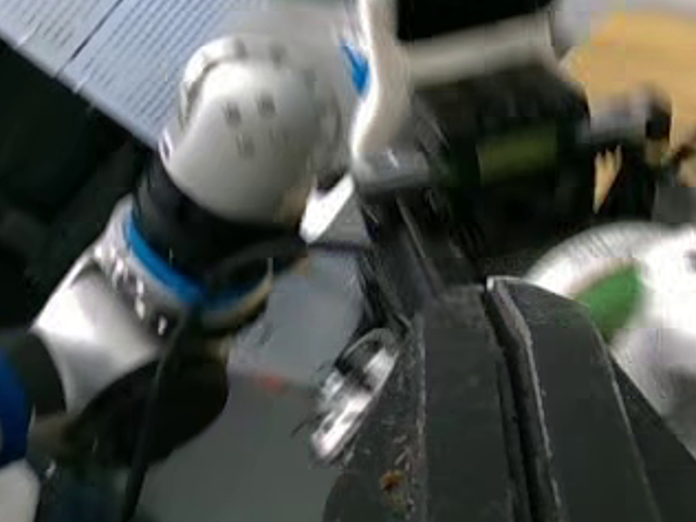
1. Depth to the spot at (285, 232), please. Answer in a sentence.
The picture puts the spot at (285, 232) at a depth of 13.2 inches.
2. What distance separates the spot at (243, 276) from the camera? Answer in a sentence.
The spot at (243, 276) lies at roughly 13.5 inches from the camera.
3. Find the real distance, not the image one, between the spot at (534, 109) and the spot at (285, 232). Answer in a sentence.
Going straight from the spot at (534, 109) to the spot at (285, 232) covers 6.4 inches.
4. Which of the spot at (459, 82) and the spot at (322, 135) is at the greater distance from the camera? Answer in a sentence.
In terms of distance to the camera, between the spot at (459, 82) and the spot at (322, 135) the larger belongs to the spot at (322, 135).
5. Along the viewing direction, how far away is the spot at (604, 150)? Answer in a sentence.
From the viewpoint of this photo, the spot at (604, 150) is 7.9 inches away.
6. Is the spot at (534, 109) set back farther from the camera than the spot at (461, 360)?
yes
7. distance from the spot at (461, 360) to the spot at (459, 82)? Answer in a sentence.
The direct distance between the spot at (461, 360) and the spot at (459, 82) works out to 5.4 inches.
